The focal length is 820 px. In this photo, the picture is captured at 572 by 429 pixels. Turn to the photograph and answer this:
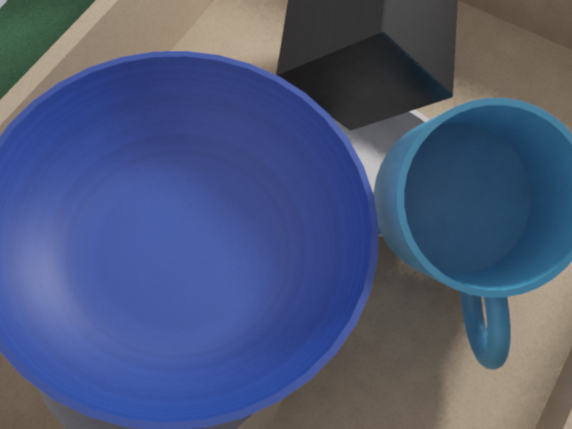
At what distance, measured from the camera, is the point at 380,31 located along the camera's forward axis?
0.36m

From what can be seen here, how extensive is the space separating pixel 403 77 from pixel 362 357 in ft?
0.46

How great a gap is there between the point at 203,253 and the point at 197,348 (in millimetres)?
44

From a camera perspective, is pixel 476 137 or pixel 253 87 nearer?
pixel 253 87

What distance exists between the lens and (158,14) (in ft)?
1.53

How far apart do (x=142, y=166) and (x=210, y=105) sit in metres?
0.04

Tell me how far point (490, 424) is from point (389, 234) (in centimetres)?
10.4

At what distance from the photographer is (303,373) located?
1.054ft

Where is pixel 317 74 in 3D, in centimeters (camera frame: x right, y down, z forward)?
(1.6, -6.9, 40.0)

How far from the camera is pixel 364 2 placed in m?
0.38

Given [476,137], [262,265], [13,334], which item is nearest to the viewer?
[13,334]

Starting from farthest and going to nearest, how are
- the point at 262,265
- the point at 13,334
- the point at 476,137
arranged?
the point at 476,137 → the point at 262,265 → the point at 13,334

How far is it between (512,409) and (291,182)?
15.3 cm

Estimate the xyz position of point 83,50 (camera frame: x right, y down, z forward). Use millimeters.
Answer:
(-103, -83, 417)

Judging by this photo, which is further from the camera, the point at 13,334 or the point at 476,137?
the point at 476,137

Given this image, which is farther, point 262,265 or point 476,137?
point 476,137

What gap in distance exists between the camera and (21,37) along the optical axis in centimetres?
47.3

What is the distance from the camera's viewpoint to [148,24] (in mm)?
461

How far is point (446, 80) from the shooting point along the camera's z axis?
1.311 feet

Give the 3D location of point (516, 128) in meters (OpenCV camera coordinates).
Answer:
(0.106, -0.039, 0.375)

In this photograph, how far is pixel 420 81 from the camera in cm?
39.4

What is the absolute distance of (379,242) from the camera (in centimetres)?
43.6

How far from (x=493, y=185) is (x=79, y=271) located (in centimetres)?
20.5
